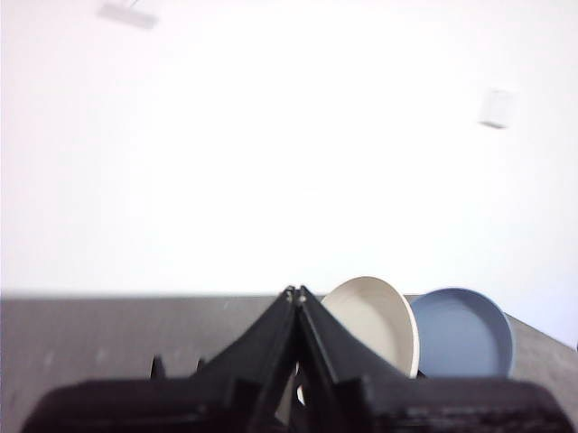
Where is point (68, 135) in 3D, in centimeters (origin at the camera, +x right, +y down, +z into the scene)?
(-37.3, -13.4, 67.7)

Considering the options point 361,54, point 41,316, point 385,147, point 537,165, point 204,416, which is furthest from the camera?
point 537,165

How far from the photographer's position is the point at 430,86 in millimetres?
911

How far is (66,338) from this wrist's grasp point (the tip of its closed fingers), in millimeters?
584

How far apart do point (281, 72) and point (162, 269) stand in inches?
17.41

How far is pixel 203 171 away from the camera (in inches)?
30.47

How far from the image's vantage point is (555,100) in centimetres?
103.8

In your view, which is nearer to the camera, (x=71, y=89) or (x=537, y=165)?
(x=71, y=89)

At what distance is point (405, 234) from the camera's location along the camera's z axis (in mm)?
991

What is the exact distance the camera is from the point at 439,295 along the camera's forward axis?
62.1 centimetres

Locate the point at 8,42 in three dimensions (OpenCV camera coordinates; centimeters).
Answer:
(-43.8, -26.6, 62.3)

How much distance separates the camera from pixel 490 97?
38.34 inches

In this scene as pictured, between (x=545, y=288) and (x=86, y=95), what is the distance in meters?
1.278

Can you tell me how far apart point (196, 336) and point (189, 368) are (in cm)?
8.8

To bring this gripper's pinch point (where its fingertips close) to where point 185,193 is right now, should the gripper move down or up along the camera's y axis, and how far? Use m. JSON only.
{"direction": "up", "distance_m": 0.071}

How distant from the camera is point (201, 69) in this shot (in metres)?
0.737

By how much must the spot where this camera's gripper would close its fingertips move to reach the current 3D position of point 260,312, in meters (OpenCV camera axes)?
(-0.069, 0.160, 0.667)

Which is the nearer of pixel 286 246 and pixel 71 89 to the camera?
pixel 71 89

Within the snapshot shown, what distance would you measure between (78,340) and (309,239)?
0.477 meters

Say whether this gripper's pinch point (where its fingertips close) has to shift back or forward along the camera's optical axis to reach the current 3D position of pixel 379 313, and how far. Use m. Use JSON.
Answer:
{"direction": "forward", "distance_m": 0.386}

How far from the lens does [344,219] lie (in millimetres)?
918

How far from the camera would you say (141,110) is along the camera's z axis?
712 mm

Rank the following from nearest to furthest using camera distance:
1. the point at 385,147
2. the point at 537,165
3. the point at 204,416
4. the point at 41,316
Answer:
the point at 204,416, the point at 41,316, the point at 385,147, the point at 537,165

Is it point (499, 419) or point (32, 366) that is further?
point (32, 366)

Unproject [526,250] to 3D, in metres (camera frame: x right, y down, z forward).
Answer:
(0.639, 0.093, 1.144)

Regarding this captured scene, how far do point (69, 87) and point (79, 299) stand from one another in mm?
355

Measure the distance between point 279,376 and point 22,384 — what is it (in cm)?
53.0
